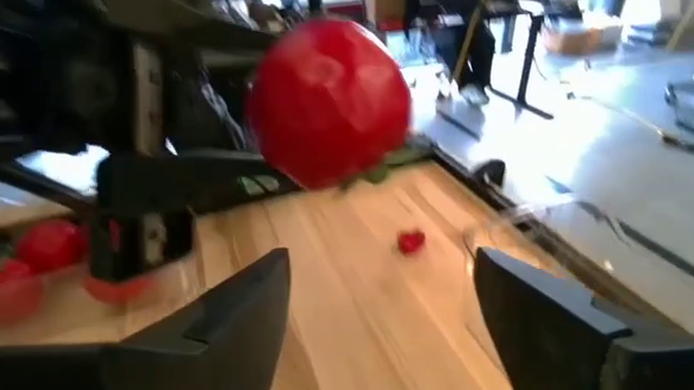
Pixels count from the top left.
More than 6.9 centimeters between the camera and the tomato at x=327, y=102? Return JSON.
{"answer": true}

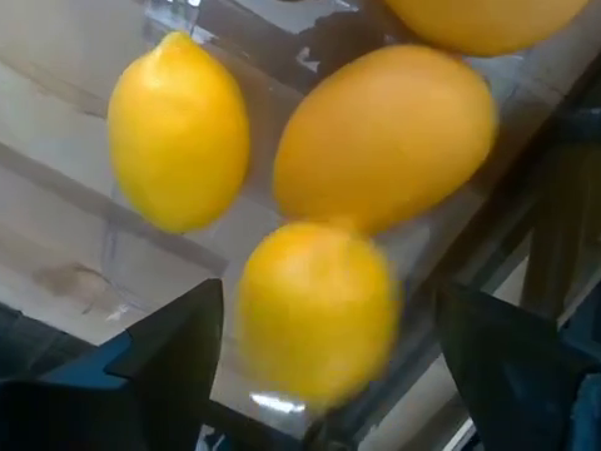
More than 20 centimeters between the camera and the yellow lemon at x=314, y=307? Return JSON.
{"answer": false}

